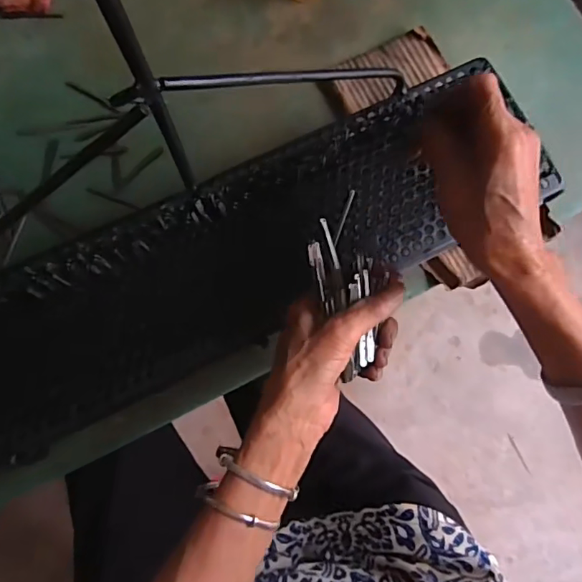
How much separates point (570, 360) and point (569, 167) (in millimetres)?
306

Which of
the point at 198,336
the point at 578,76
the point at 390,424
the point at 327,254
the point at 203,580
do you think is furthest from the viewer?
the point at 390,424

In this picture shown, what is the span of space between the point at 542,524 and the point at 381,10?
1075 mm

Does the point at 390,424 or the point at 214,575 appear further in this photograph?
the point at 390,424

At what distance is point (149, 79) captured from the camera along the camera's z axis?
0.270 m

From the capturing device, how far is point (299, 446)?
1.133 feet

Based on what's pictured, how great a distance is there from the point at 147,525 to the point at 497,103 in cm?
51.6

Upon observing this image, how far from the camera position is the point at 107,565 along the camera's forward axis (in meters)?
0.493

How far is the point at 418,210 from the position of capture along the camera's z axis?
1.439 feet

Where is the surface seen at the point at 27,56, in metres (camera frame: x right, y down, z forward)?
(-0.275, -0.245, 0.499)

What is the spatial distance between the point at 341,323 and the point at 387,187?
5.99 inches

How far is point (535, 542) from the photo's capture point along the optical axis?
106.6 cm

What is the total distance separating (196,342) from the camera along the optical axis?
43.2 centimetres

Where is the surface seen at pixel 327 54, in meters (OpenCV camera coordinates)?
(0.039, -0.258, 0.532)

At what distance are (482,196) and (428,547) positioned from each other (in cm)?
32.1

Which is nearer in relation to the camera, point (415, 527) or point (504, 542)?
point (415, 527)

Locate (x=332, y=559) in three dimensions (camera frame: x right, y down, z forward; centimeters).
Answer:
(3.7, 24.5, 48.1)

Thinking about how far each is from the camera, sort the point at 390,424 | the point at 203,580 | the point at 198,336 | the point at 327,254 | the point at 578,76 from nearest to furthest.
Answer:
the point at 203,580
the point at 327,254
the point at 198,336
the point at 578,76
the point at 390,424

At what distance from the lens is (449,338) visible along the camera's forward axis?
1.116 metres

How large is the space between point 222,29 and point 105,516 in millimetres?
518

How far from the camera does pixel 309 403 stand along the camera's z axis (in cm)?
34.5

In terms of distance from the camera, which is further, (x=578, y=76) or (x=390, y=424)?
(x=390, y=424)

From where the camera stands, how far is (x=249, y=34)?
0.530 m
